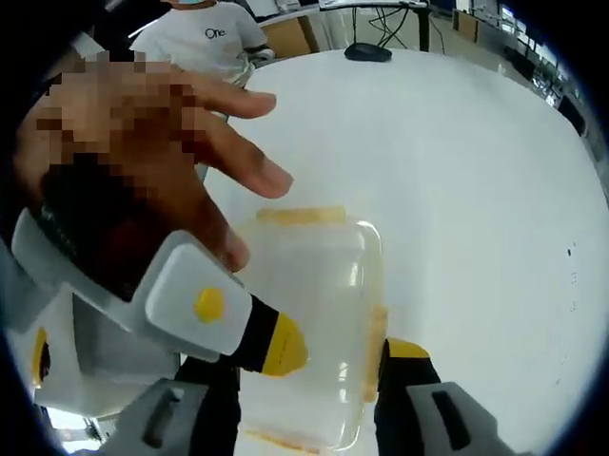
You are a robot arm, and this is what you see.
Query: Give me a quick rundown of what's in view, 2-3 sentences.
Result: A clear plastic container with strips of tan tape along its edges sits on a white table, with yellow-tipped gripper fingers near it. A hand, partly pixelated, reaches in from the left. Behind the table there's a person in a white shirt, plus some cables and a cardboard box.
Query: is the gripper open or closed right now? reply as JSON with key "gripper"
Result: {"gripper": "open"}
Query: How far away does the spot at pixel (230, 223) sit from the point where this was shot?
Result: approximately 244 mm
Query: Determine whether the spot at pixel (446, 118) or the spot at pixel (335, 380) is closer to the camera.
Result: the spot at pixel (335, 380)
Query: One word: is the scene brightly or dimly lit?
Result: Brightly
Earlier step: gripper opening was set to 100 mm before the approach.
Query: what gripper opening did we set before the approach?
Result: The gripper opening was set to 100 mm.
